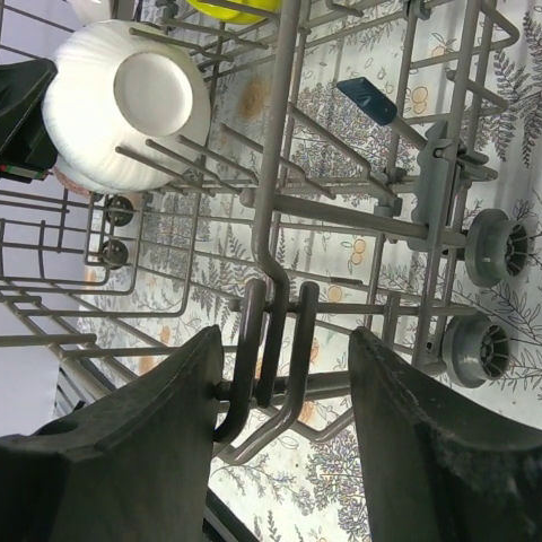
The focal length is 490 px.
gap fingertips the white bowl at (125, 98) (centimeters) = 23.4
